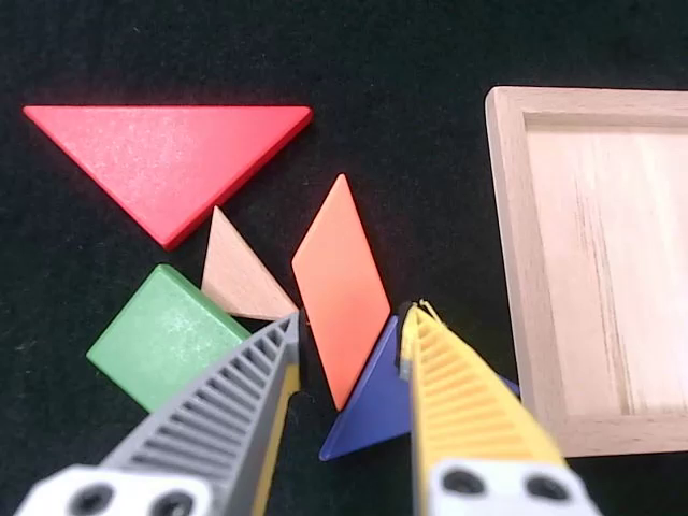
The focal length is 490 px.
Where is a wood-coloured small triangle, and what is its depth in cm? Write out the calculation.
Pixel: (239, 276)
Opposite edges: (208, 296), (257, 257)
Size in the image = √((257 − 208)² + (296 − 257)²) = 63 px
True size ≈ 1.9 cm
Distance = focal length × true size ÷ size in the image = 490 × 1.9 ÷ 63 = 14.8 cm
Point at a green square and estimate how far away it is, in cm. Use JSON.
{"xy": [161, 335], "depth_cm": 14.0}
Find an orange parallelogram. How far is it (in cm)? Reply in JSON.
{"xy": [342, 286], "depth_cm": 15.2}
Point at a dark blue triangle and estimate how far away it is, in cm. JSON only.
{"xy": [372, 403], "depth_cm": 14.4}
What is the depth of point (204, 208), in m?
0.155
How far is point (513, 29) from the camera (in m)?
0.183
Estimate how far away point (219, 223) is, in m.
0.152
